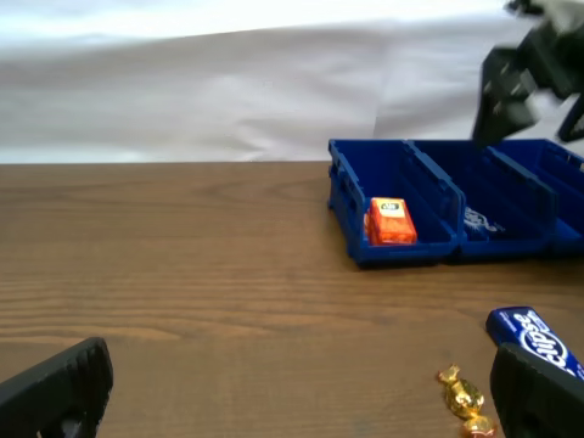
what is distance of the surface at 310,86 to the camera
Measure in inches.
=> 21.7in from the camera.
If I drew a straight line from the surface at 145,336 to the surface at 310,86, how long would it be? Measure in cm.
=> Straight line: 39.2cm.
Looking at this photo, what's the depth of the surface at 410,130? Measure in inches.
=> Estimated at 23.6in.
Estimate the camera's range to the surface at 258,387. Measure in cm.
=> Approximately 28.5cm.
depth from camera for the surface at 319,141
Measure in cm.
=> Depth: 59.9cm.
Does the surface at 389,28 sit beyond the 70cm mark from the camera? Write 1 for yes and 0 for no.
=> 0
